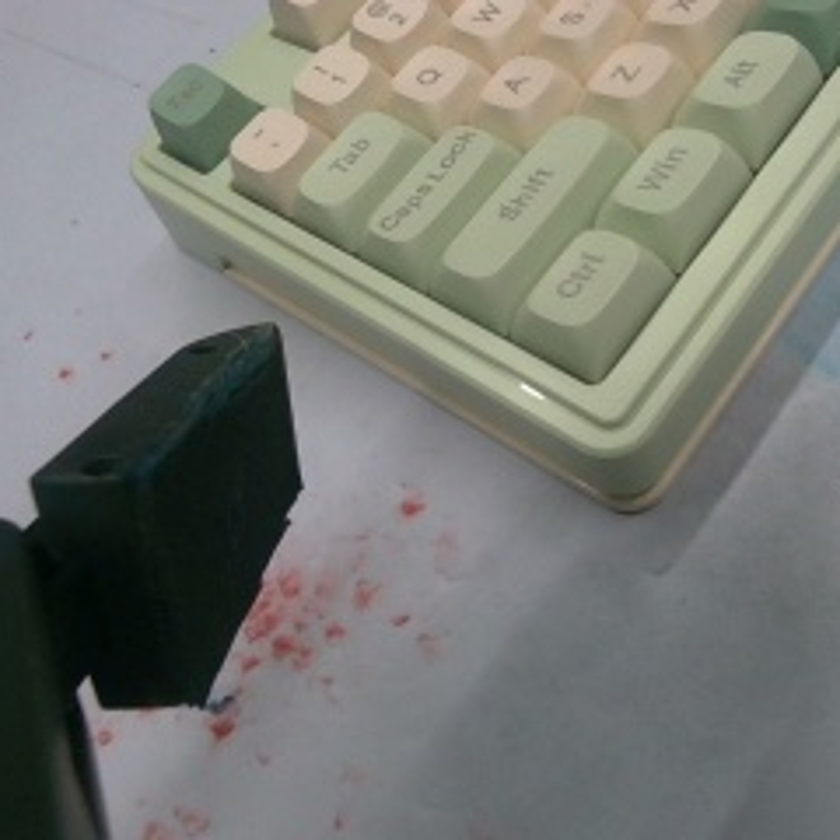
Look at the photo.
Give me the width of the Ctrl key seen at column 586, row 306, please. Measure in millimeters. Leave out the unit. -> 17
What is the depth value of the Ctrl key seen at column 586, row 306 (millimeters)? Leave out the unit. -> 115
